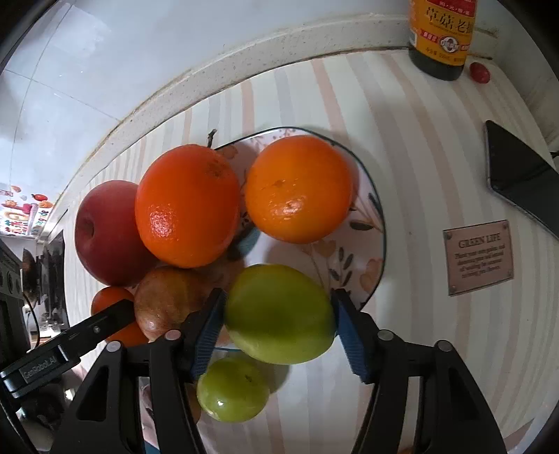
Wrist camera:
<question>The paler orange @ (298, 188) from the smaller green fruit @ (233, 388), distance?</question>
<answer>~13.3 cm</answer>
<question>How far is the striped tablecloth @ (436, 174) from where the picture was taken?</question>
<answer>~12.5 cm</answer>
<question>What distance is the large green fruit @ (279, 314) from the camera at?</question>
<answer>~9.3 cm</answer>
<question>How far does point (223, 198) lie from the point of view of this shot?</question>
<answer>~12.3 cm</answer>
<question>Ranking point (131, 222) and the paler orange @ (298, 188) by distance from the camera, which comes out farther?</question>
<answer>Point (131, 222)</answer>
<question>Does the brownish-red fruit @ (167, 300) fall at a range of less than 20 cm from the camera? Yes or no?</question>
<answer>Yes</answer>
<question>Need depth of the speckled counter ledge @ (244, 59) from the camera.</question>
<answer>~17.2 cm</answer>
